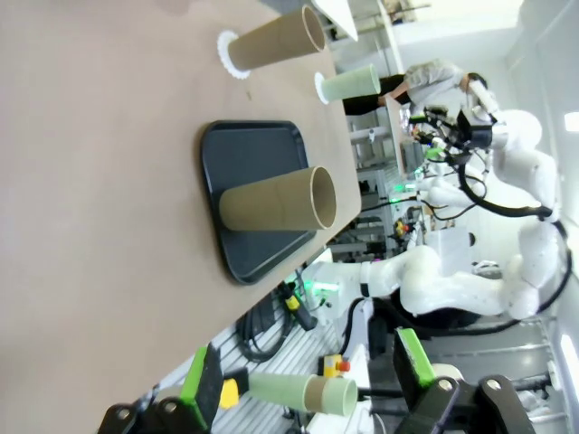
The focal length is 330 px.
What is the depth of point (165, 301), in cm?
38.0
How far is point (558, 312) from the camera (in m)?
2.869
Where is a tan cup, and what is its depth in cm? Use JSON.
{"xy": [296, 201], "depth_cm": 40.6}
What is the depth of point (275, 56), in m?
0.509
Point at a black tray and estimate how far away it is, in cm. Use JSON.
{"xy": [242, 151], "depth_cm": 54.5}
